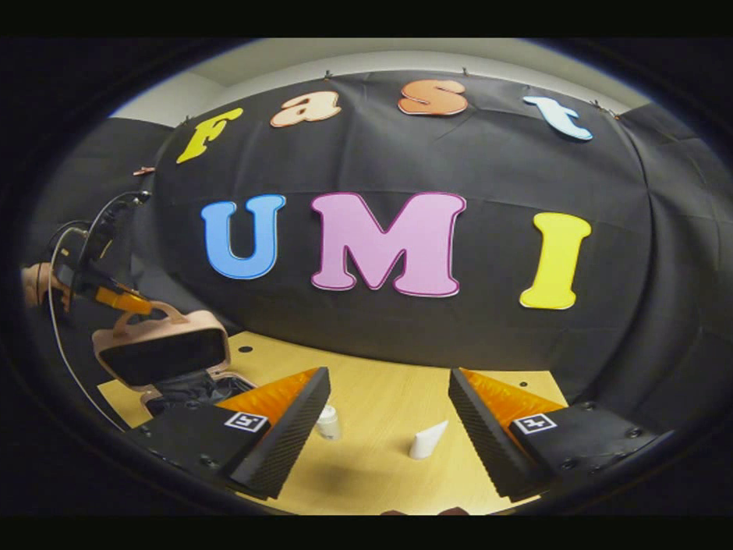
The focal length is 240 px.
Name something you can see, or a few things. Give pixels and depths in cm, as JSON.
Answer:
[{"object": "tube", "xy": [427, 441], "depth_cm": 26.1}]

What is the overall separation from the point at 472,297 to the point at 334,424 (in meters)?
0.45

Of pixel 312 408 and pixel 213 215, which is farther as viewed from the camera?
pixel 213 215

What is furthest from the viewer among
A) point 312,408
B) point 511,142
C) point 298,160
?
point 298,160

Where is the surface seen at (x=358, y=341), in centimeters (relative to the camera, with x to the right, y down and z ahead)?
(-2.6, 21.4, 65.6)

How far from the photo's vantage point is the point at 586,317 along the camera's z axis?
1.405 ft

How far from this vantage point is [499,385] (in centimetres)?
10.2

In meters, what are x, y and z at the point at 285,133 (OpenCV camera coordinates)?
(-0.280, -0.536, 0.583)

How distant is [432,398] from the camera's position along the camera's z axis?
0.51 metres

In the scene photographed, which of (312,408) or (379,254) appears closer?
(312,408)

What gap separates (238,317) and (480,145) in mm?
996

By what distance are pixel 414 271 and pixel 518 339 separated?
0.36 m

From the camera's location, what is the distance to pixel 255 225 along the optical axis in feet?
2.15

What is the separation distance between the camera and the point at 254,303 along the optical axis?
0.74m

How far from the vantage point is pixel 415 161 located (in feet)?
1.66

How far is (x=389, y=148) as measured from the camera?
51.5cm

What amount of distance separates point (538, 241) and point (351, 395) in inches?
25.41

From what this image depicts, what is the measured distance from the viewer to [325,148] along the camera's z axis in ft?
1.82
